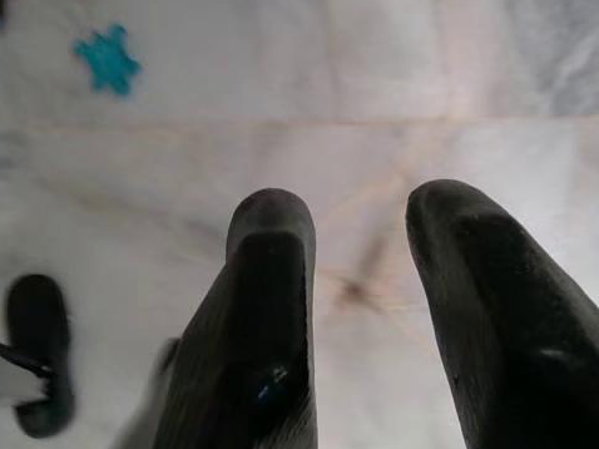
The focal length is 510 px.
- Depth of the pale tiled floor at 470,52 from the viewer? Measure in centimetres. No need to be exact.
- 64 cm
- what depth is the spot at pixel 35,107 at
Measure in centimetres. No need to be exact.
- 65 cm
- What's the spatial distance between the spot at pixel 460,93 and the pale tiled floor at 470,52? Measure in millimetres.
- 56 mm
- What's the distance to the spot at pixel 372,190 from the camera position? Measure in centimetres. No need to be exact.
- 63 cm
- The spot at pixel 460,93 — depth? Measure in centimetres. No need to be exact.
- 63 cm
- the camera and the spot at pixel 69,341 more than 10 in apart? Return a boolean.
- true
